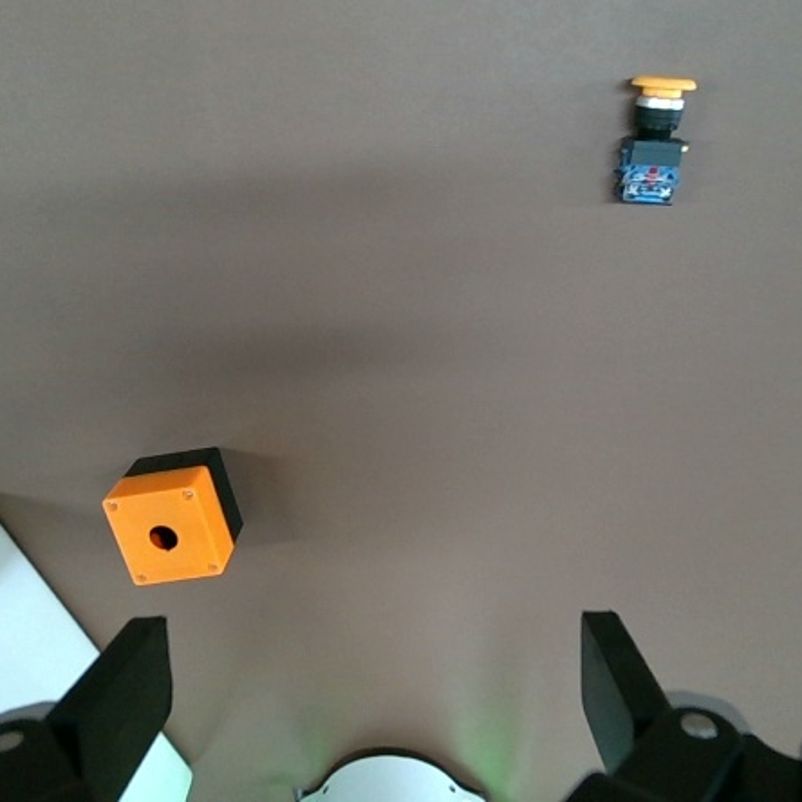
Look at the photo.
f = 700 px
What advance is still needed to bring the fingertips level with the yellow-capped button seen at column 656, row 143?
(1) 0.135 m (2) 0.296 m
(2)
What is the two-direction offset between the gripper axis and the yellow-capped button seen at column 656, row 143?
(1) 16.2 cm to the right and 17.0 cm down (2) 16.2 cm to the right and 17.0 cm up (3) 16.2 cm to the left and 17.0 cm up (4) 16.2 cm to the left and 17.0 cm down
(2)
